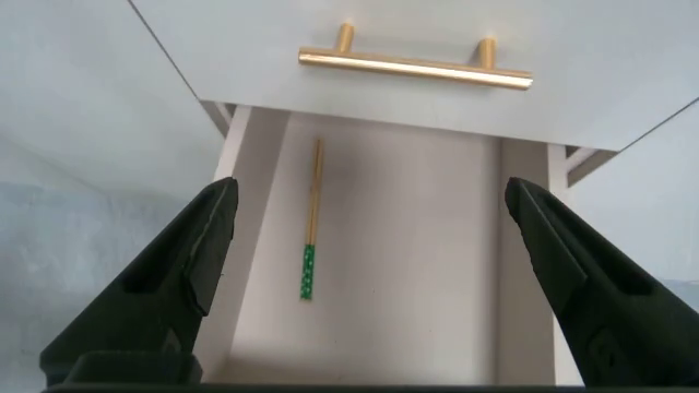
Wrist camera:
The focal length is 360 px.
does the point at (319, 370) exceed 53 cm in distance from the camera nope
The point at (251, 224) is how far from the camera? 41.6 cm
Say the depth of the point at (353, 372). 40.8 cm
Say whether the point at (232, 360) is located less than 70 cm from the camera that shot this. yep
